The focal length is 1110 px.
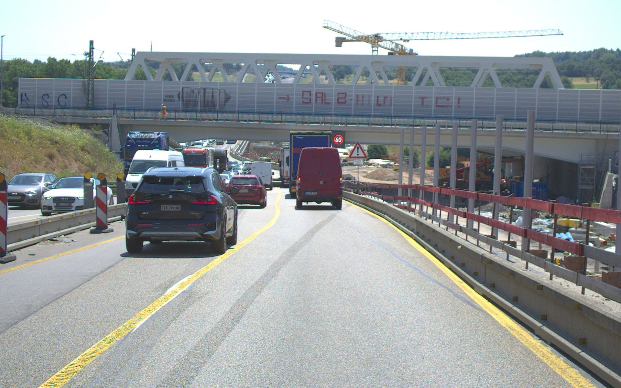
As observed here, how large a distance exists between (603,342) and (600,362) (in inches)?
9.8

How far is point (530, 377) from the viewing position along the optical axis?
8332 millimetres

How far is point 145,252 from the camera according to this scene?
67.0 feet

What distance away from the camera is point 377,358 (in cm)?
902

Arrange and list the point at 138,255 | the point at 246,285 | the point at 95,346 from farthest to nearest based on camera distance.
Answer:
1. the point at 138,255
2. the point at 246,285
3. the point at 95,346

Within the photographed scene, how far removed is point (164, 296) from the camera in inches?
526

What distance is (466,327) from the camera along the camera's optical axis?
1107 cm

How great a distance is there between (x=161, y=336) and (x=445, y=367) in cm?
280

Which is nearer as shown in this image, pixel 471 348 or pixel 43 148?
pixel 471 348

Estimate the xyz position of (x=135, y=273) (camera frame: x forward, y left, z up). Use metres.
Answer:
(16.22, 2.53, -1.22)

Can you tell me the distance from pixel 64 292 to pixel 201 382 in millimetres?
6139

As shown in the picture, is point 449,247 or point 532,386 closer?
point 532,386

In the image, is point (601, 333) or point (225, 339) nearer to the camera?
point (601, 333)

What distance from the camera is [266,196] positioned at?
154 feet

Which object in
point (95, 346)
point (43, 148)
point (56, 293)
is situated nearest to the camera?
point (95, 346)

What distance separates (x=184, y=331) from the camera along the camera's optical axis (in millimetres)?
10494

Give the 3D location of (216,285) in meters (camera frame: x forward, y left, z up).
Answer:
(14.83, 1.23, -1.26)

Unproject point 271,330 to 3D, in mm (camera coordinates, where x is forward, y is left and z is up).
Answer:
(10630, 350, -1336)

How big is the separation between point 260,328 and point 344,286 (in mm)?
4210

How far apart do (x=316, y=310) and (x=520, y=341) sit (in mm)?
2692

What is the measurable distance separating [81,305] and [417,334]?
4010 millimetres

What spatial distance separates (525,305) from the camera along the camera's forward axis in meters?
11.8

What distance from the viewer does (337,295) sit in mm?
13780
